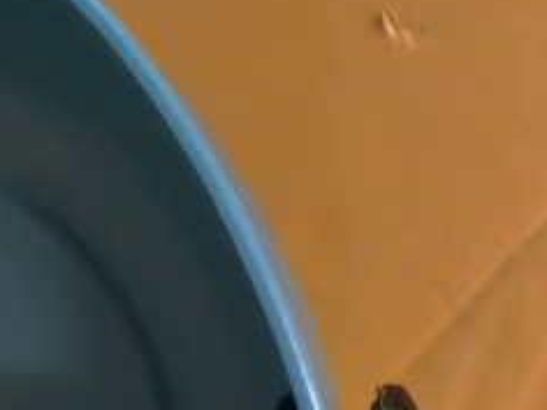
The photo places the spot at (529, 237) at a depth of thirty-five centimetres.
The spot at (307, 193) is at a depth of forty centimetres.
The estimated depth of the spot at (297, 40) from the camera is thirty-seven centimetres.
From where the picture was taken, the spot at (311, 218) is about forty centimetres away.
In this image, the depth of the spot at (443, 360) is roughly forty centimetres.
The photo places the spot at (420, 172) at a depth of thirty-seven centimetres.
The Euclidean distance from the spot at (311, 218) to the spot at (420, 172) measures seven centimetres.
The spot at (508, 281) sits thirty-seven centimetres from the camera.
